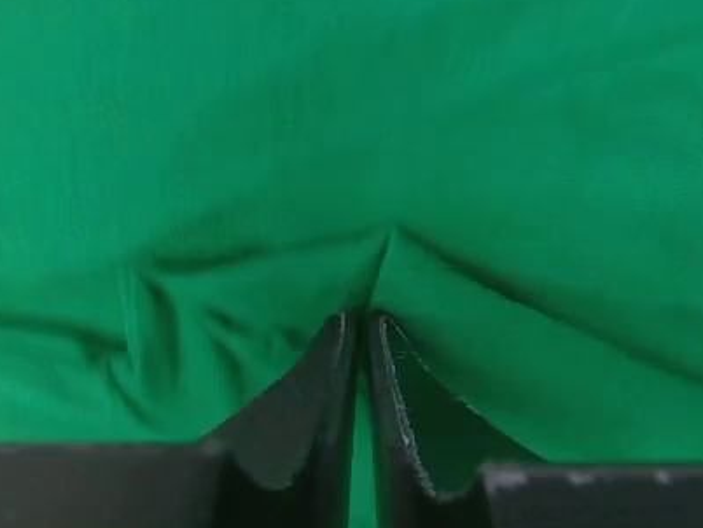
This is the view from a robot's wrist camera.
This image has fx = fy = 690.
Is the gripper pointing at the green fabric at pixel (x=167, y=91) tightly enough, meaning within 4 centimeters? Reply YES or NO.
NO
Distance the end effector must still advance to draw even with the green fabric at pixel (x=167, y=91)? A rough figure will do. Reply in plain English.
The axial distance from the jaws to the green fabric at pixel (x=167, y=91) is 3 centimeters.
